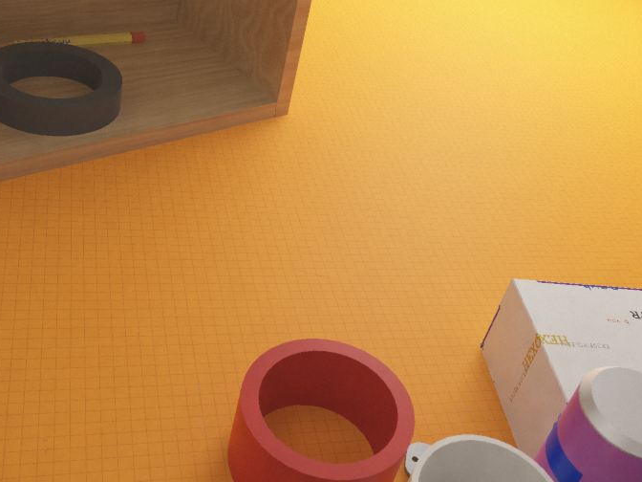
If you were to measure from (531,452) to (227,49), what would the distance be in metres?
0.474

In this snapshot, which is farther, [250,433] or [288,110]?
[288,110]

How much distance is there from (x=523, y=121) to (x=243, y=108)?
314mm

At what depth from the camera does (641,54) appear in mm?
1088

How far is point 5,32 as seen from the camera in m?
0.710

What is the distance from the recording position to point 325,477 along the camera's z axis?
393mm

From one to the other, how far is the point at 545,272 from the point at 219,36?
1.234 ft

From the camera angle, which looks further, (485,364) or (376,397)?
(485,364)

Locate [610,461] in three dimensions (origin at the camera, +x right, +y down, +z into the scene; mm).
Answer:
(124, 95, 341)

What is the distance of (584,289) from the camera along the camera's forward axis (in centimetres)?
52.8

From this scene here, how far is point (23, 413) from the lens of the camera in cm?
44.4

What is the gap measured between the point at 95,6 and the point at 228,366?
415mm

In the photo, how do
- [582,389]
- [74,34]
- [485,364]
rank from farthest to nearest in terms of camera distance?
1. [74,34]
2. [485,364]
3. [582,389]

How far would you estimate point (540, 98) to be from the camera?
903 mm

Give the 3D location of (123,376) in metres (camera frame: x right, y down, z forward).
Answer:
(-0.115, 0.079, 0.477)

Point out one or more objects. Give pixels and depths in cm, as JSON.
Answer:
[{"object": "pencil", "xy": [92, 40], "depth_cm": 73.4}]

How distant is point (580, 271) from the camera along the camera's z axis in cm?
65.8

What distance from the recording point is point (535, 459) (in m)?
0.393
